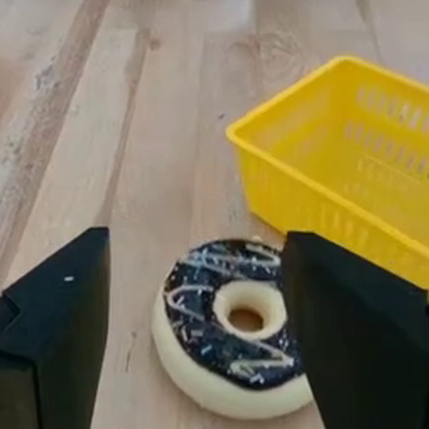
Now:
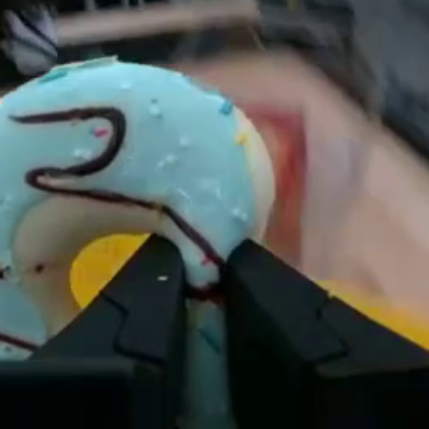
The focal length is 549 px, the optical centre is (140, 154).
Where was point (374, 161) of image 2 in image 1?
out of view
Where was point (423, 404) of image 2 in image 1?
on the gripper
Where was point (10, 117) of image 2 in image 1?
moved
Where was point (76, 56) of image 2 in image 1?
out of view
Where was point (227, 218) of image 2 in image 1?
moved
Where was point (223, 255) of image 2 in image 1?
on the gripper
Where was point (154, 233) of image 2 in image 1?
on the gripper
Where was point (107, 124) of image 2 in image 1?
out of view
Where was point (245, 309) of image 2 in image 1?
on the gripper
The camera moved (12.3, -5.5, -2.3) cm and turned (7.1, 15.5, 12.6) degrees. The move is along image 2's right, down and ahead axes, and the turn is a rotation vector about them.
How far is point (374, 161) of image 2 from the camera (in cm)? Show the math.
In image 1: out of view, so can't triangulate
Depth by eye: about 47.6 cm
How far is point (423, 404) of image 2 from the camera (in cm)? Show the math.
In image 1: it moves with the camera, so can't triangulate
Depth by eye: about 3.9 cm
